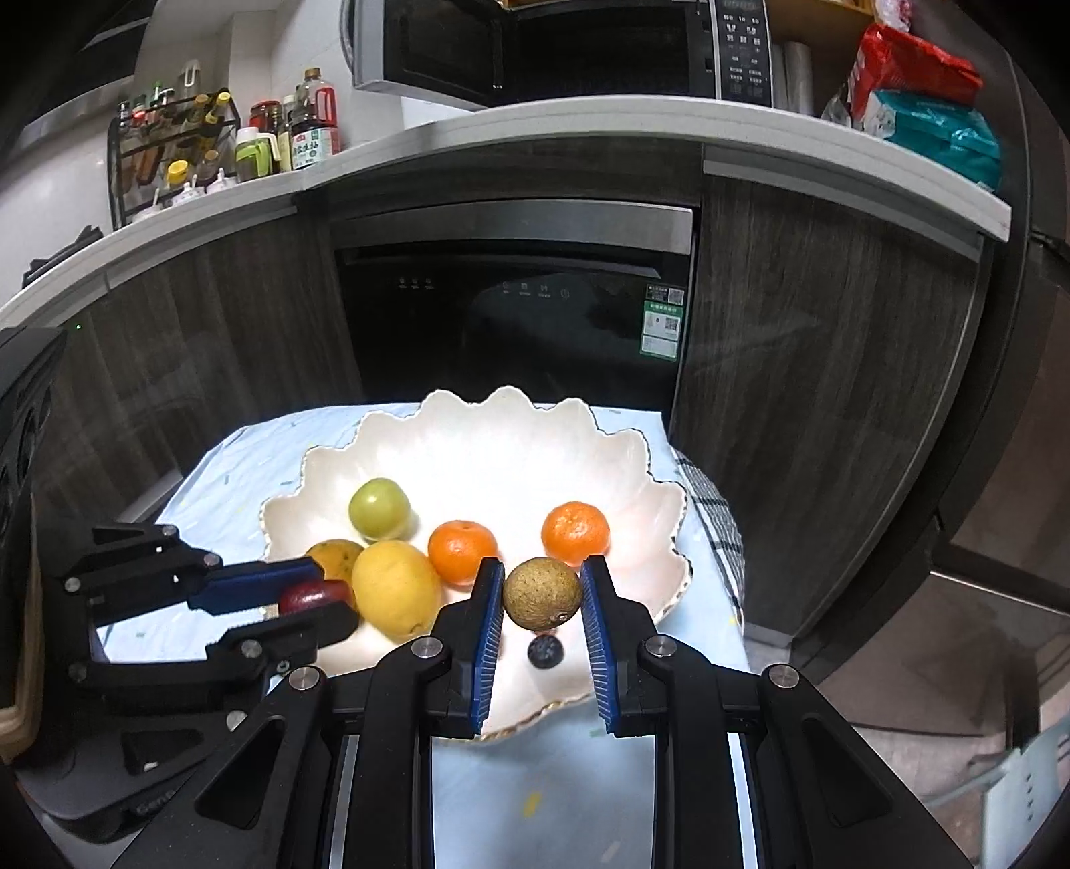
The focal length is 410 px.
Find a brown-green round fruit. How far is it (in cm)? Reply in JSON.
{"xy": [540, 592], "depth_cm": 10.7}
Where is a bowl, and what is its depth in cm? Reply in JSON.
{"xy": [495, 462], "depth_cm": 34.5}
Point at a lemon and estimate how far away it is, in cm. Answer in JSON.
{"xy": [395, 580], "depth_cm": 21.6}
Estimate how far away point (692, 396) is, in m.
0.460
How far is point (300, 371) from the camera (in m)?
0.662
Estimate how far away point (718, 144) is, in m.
0.275
